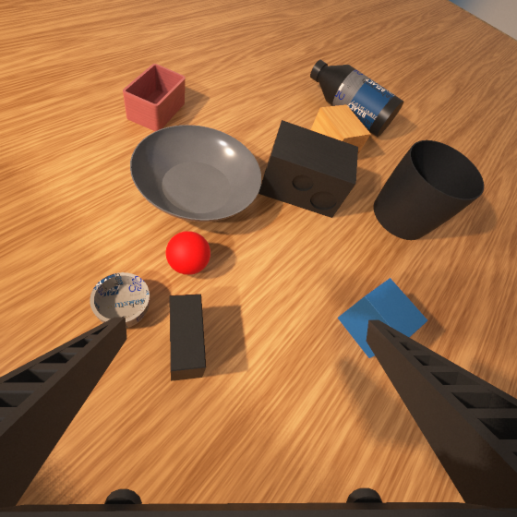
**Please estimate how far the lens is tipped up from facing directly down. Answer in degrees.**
33

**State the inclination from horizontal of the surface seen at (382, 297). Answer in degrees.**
0

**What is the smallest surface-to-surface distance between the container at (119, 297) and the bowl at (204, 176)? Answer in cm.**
6.8

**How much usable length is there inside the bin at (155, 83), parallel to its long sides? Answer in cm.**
7.3

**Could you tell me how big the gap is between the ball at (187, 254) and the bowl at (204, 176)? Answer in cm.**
1.2

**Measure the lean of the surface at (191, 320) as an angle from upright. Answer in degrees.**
90

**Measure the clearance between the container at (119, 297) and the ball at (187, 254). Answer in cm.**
2.8

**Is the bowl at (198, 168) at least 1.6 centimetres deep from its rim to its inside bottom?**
yes

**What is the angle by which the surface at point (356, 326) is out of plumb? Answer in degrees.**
0

